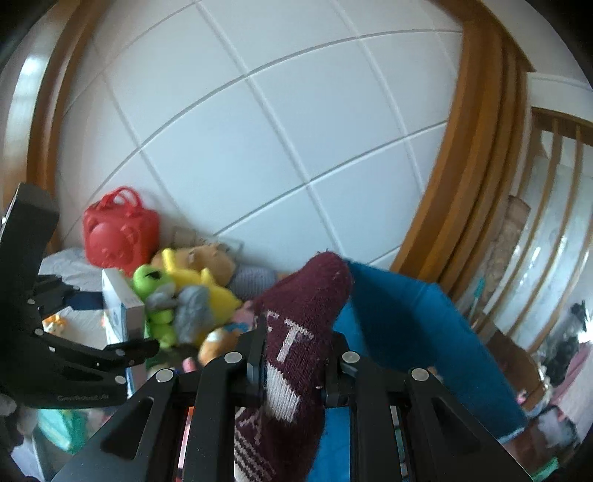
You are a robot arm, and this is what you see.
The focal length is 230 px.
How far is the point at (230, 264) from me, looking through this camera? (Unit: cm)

71.8

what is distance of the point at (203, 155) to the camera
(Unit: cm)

64.6

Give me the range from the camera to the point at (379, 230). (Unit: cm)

85.2

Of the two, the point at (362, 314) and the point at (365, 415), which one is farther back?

point at (362, 314)

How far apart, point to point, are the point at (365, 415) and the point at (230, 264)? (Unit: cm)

70.2

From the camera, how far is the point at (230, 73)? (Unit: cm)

53.5

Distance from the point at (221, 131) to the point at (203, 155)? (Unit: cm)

9.7

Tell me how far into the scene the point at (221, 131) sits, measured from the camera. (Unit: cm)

62.1

